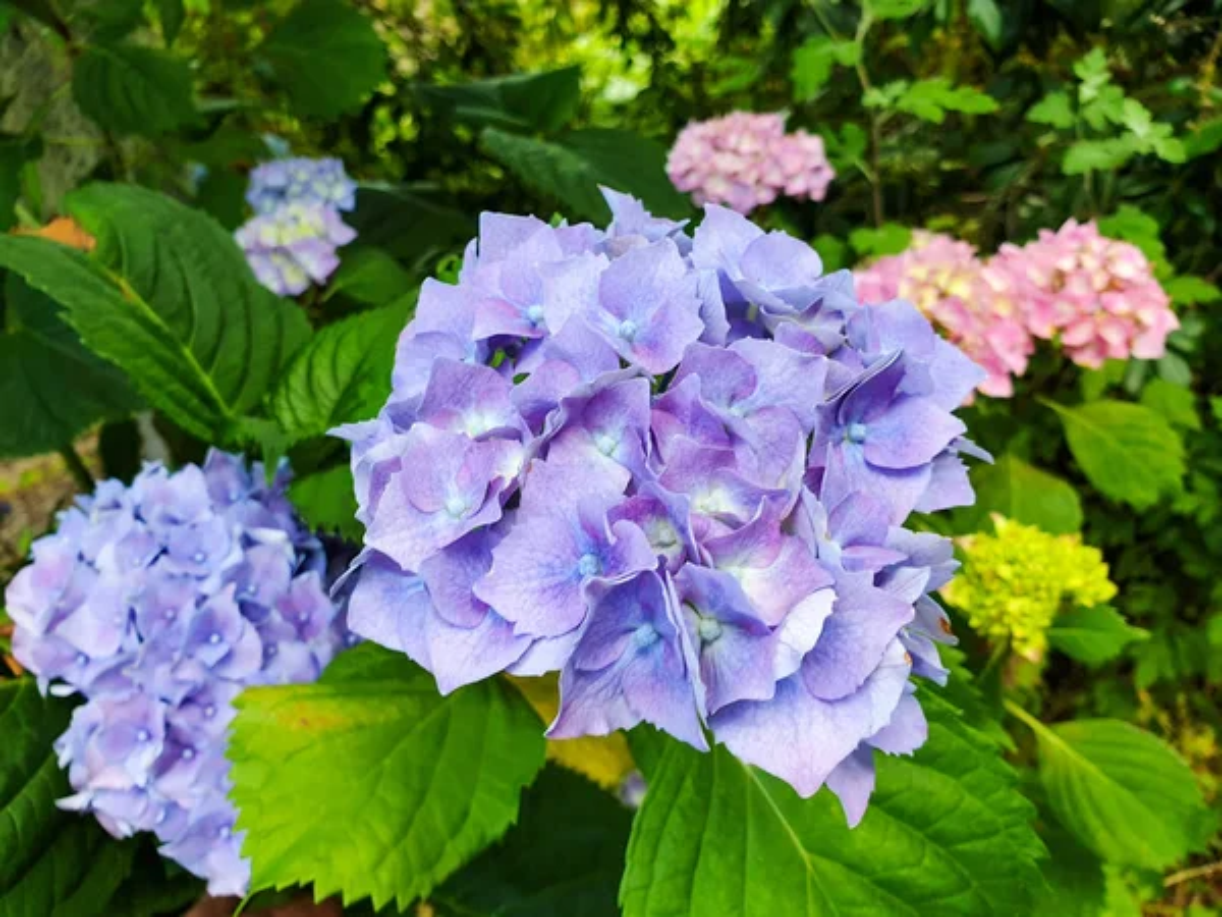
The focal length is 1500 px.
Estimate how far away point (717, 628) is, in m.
0.38
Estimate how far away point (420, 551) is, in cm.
39.2
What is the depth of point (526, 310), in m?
0.42
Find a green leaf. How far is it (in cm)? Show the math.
Location: (375, 775)
Opposite edges: (237, 803), (542, 746)
Size in the image = sqrt((542 - 237)^2 + (803 - 746)^2) = 310 px
True size ≈ 9.5 cm
Distance from the camera = focal length * true size / size in the image = 1500 * 9.5 / 310 = 46.0 cm
